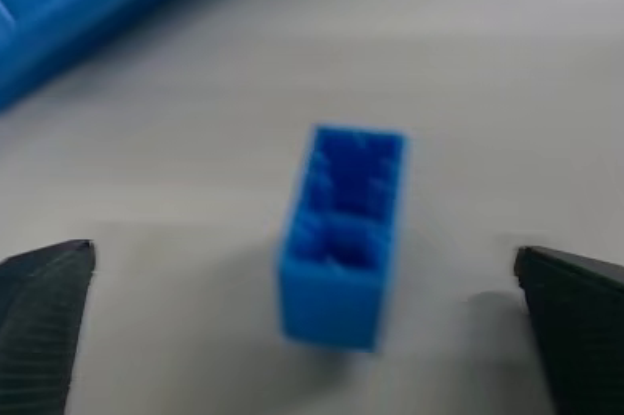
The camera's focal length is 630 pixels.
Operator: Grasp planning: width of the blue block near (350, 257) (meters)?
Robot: About 0.016 m, judging by the image.
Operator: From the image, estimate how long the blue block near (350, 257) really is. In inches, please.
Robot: Probably 1.5 in.
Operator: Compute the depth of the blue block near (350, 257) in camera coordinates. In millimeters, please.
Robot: Its depth is about 99 mm.
